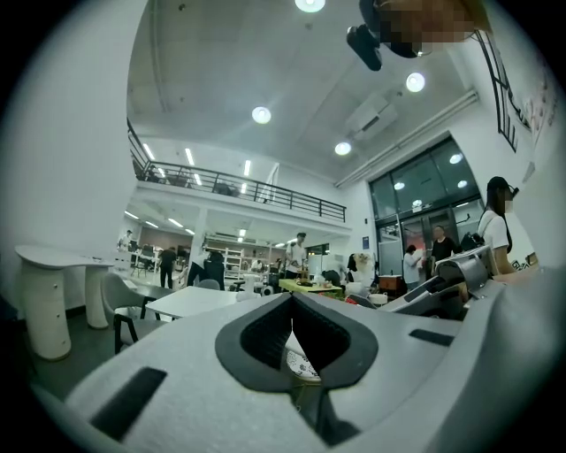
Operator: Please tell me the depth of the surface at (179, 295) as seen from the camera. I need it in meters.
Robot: approximately 0.79 m
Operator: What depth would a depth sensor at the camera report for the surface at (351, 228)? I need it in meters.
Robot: approximately 5.39 m
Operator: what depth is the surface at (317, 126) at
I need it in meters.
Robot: approximately 4.11 m
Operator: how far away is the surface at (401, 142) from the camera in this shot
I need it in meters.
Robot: approximately 3.21 m
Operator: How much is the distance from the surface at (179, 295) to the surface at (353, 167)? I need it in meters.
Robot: approximately 6.78 m
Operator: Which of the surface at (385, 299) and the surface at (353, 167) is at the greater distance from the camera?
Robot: the surface at (353, 167)
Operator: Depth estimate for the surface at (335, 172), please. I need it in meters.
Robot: approximately 6.07 m
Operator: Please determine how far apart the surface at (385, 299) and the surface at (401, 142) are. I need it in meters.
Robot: approximately 4.81 m
